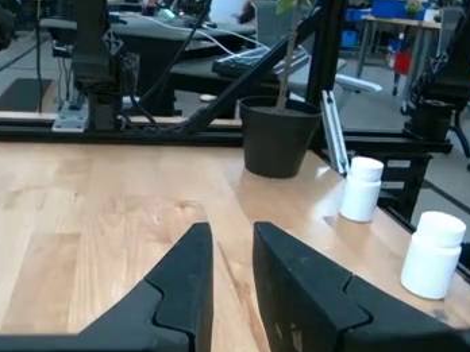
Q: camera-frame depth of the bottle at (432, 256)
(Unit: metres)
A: approx. 0.383 metres
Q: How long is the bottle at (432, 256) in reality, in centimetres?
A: approx. 7.8 centimetres
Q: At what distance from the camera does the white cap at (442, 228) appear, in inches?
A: approx. 14.8 inches
